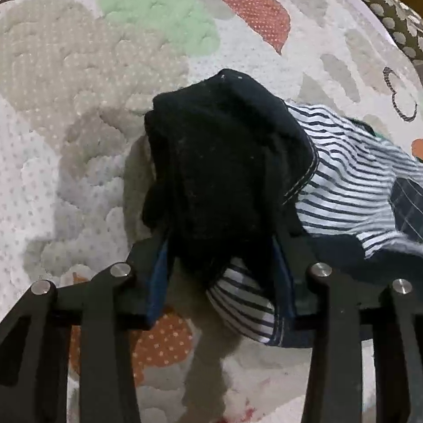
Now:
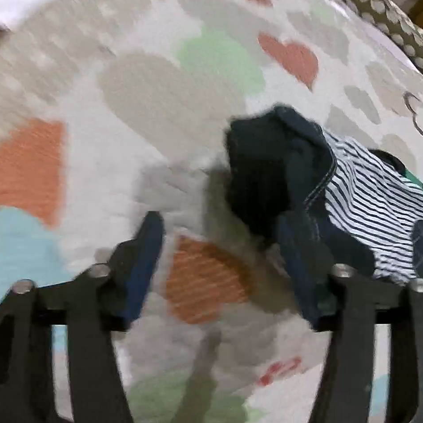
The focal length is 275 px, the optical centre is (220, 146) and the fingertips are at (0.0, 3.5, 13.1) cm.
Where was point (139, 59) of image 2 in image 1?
[46, 7]
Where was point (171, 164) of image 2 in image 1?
[67, 164]
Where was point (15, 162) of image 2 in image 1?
out of view
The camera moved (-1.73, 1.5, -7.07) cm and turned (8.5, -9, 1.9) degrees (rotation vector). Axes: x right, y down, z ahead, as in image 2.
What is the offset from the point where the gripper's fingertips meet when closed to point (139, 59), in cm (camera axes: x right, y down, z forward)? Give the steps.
Same point in image 1: (46, 7)
Lens distortion: too large to triangulate
Depth by eye ≈ 23.0 cm
Right of the camera ≈ -7.2 cm
Down from the camera ≈ -7.8 cm
From the fingertips = (right, down, depth) - fingertips = (-7.2, -7.8, 23.0) - (0.0, 3.5, 13.1) = (-7.2, -11.3, 9.9) cm
Between the fingers? no
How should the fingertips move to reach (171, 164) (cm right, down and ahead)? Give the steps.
Same point in image 1: (67, 164)
Lens distortion: too large to triangulate
Depth by eye ≈ 19.0 cm
Right of the camera = (x - centre x) · depth / focal length = (171 - 220) · 19.0 / 275 = -3.4 cm
Down from the camera = (y - centre y) · depth / focal length = (164 - 146) · 19.0 / 275 = 1.2 cm
From the fingertips = (right, down, depth) - fingertips = (-3.4, 1.2, 19.0) - (0.0, 3.5, 13.1) = (-3.4, -2.3, 5.9) cm
Between the fingers? no
